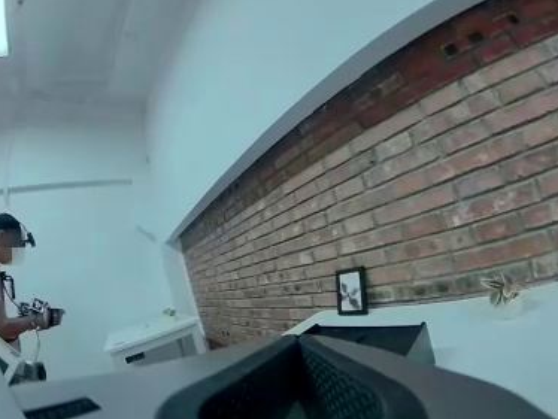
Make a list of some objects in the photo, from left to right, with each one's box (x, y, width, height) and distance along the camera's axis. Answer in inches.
1. white cabinet: [104, 315, 103, 55]; 44.7 in
2. black picture frame: [336, 267, 33, 49]; 27.6 in
3. small beige ornament: [480, 273, 41, 34]; 12.7 in

